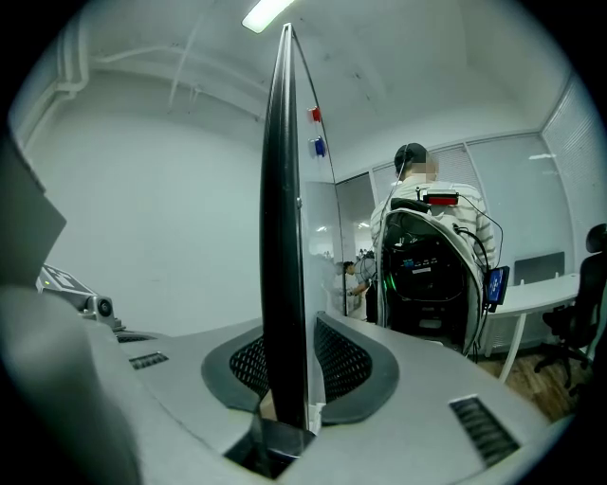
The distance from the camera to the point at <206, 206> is 1.31 metres.
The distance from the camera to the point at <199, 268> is 1.20 metres.
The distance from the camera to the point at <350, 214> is 2.05 metres.
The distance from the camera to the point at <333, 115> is 1.98 metres.
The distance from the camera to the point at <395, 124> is 1.43 metres.
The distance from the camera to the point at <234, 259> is 1.46 metres.
